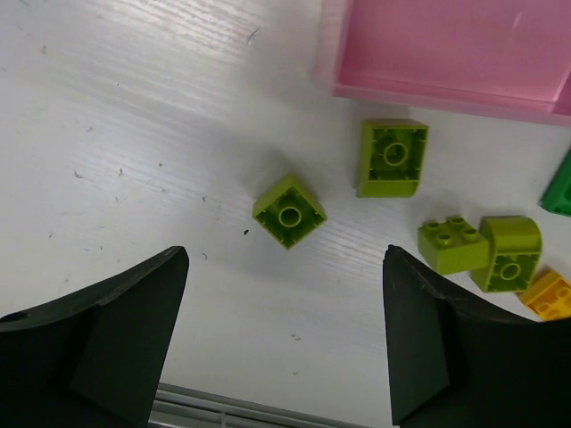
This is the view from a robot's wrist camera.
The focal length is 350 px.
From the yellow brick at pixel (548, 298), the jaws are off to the left as seen in the photo.
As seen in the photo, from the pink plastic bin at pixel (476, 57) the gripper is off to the left.
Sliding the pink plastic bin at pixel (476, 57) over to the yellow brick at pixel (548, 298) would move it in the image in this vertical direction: down.
